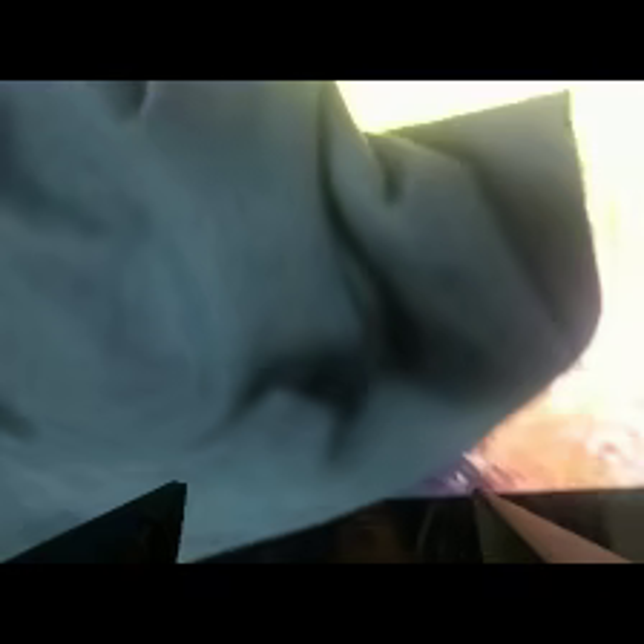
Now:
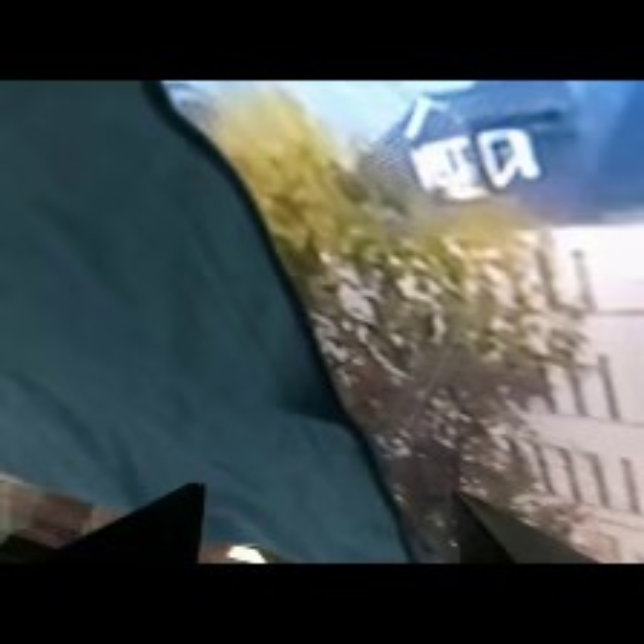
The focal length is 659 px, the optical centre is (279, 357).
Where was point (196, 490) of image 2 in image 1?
on the gripper
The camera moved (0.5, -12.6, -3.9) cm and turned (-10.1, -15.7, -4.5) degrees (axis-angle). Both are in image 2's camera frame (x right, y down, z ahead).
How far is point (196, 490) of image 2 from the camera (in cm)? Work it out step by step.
Same point in image 1: it moves with the camera, so can't triangulate
Depth: about 15.8 cm
